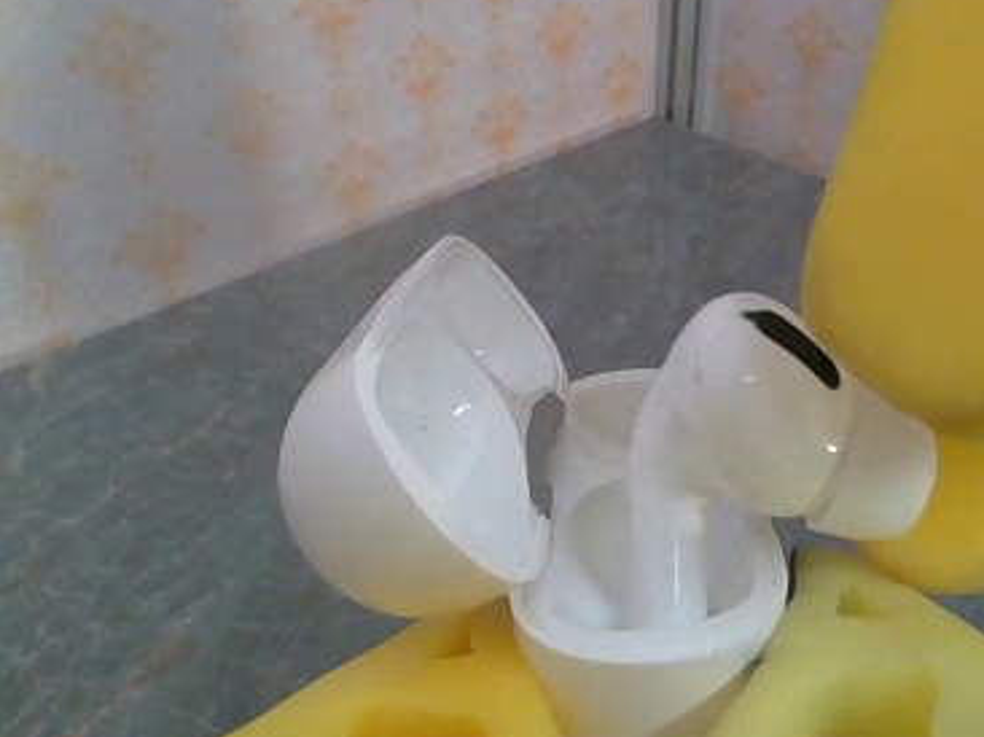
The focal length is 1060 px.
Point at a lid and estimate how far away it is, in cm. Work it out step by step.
Pixel: (412, 515)
Opposite edges: (333, 355), (546, 535)
Apparent size = √((546 - 333)² + (535 - 355)²) = 279 px
Actual size ≈ 2.0 cm
Distance from the camera = focal length × actual size / apparent size = 1060 × 2.0 / 279 = 7.6 cm
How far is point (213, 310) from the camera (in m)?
0.66
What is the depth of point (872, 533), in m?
0.08
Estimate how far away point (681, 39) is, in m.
0.95
